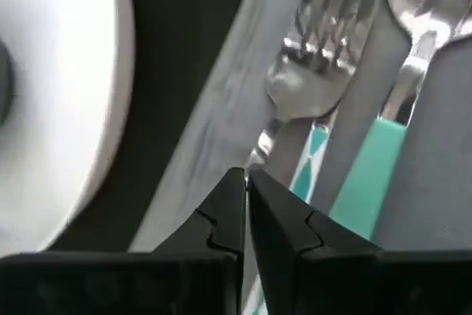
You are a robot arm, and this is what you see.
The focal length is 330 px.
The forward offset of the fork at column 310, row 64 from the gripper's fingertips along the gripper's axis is 2.8 centimetres.
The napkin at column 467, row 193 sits 6.5 centimetres from the gripper's fingertips.
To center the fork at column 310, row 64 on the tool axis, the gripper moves 2.3 centimetres to the right and 3.5 centimetres up.
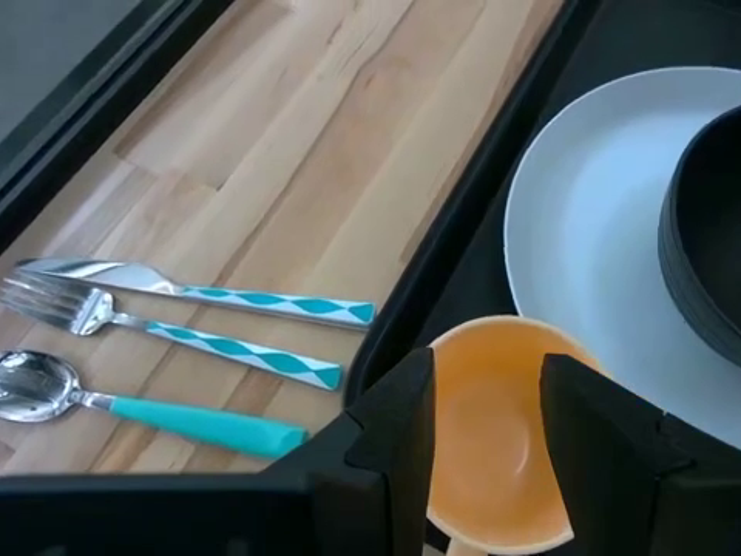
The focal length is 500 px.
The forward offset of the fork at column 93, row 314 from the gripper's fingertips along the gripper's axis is 17.5 centimetres.
